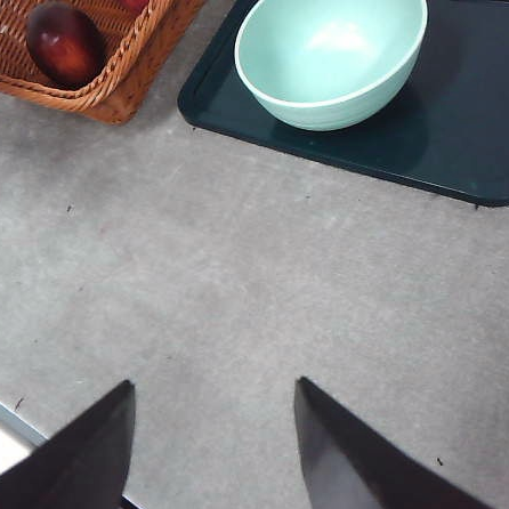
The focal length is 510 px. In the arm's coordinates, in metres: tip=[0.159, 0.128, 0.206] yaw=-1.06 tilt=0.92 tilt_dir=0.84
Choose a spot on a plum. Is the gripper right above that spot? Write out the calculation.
Plum: at (65, 41)
Spot straight below the gripper: (345, 478)
Gap right in the picture ≈ -0.177 m
Gap up in the picture ≈ 0.331 m
Picture right, in the arm's axes = (cos(yaw), sin(yaw)) = (cos(-1.06), sin(-1.06)) = (0.489, -0.872)
Picture up, in the arm's axes = (-sin(yaw), cos(yaw)) = (0.872, 0.489)
Move = gap right · picture right + gap up · picture up = -0.177 · (0.489, -0.872) + 0.331 · (0.872, 0.489) = (0.202, 0.316) m
Target = tip + move = (0.159, 0.128) + (0.202, 0.316) = (0.361, 0.444) m
Distance to move = √(0.202² + 0.316²) = 0.375 m
Lined up (within 0.02 m)? 0.375 ≥ 0.02, so no
